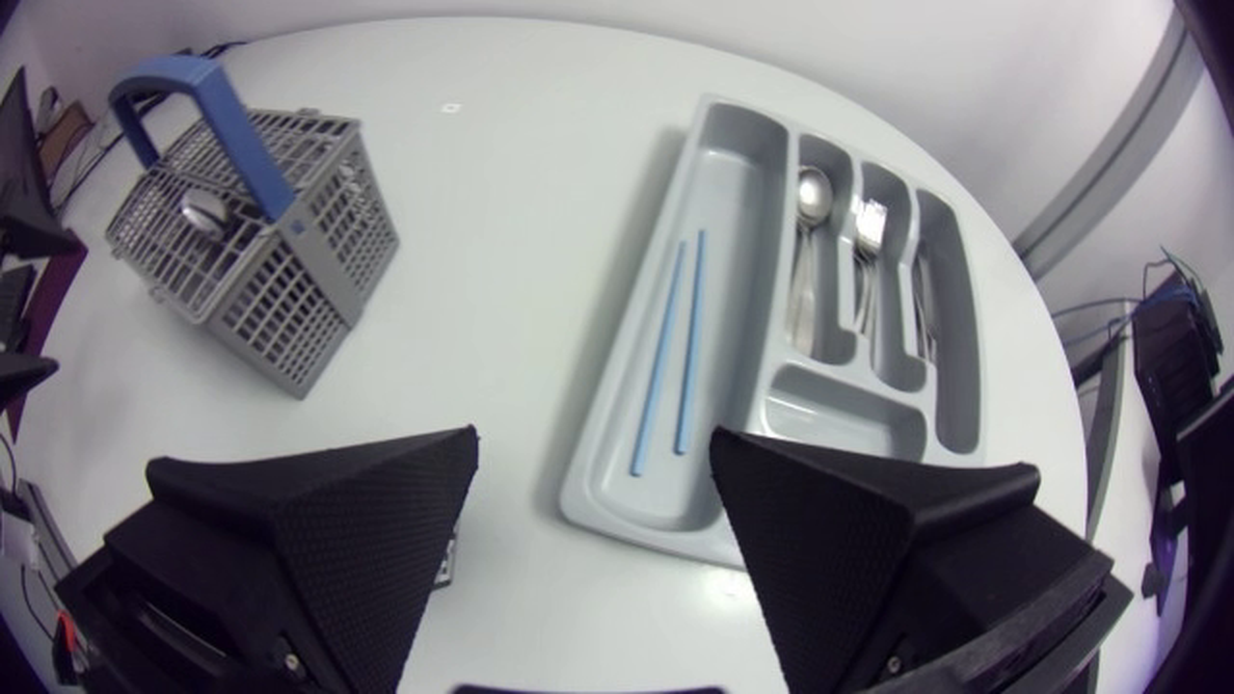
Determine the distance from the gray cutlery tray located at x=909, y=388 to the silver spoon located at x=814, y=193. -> Approximately 190 millimetres
